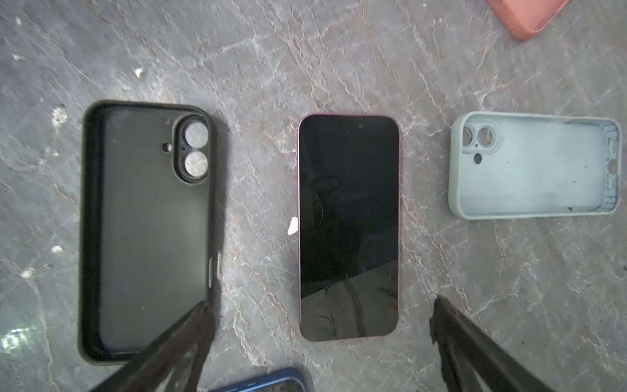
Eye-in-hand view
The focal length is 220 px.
In this shot, which object is closer to the gripper's fingertips, the light blue case at column 534, row 165 or the black phone case at column 147, row 214? Answer: The black phone case.
Toward the black phone case at column 147, row 214, does the purple-edged phone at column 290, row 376 need to move up or down in the image? Answer: Up.
Which direction, right or left, would a robot push the black phone case at column 147, row 214 to get it to the purple-edged phone? Answer: Right.
Does pushing the gripper 4.1 centimeters ahead make its fingertips undershoot the purple-edged phone? Yes or no? Answer: No.
